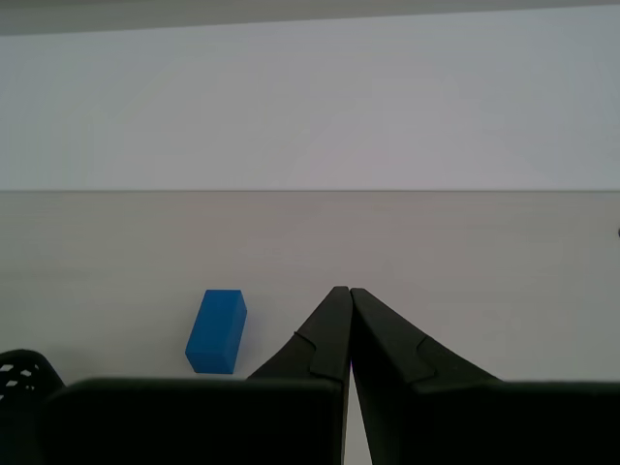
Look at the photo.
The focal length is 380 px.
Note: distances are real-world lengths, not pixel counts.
The distance of point [94, 138] from point [43, 311] is about 9.9 in.
The range from the camera to point [150, 296] is 17.6 in.
Between point [66, 333] and point [501, 237], the distance is 21.0 in.
The camera is separated from point [501, 237] by 19.0 in.
